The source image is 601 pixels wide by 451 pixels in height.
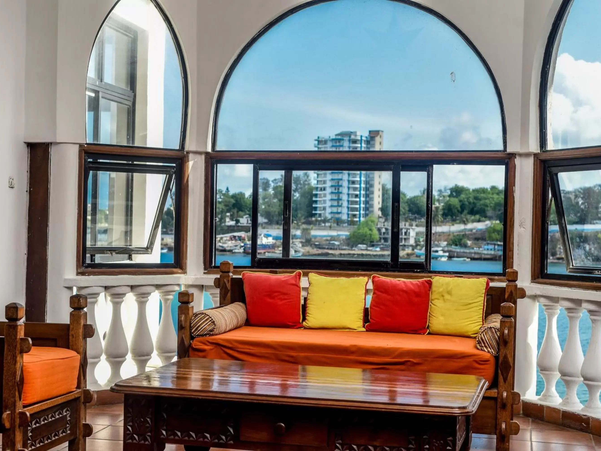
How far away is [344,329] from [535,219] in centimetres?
165

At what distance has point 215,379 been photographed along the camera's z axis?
3.67 meters

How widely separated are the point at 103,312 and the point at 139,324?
40 cm

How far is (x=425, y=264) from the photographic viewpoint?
5.79 meters

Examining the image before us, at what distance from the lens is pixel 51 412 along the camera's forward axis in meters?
3.93

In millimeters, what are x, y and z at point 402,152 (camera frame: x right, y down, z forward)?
(802, -575, 5785)

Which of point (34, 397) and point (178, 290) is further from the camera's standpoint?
point (178, 290)

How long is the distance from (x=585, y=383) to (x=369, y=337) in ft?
5.03

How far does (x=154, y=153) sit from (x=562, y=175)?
10.1 ft

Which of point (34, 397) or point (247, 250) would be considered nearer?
point (34, 397)

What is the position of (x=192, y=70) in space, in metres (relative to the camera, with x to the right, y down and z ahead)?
(-0.87, -1.25, 5.93)

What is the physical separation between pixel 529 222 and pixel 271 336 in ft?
7.02

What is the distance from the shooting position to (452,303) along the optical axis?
5049 mm

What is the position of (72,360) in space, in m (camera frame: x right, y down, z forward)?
(-1.27, 0.75, 4.09)

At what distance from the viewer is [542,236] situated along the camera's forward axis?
5.47m

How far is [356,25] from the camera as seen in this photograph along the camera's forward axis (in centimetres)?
587

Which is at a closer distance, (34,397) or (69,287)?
(34,397)

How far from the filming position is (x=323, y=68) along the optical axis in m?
5.95

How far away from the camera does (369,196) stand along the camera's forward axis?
5.90 m

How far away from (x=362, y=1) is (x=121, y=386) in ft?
12.2

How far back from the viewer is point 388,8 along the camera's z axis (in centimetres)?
580
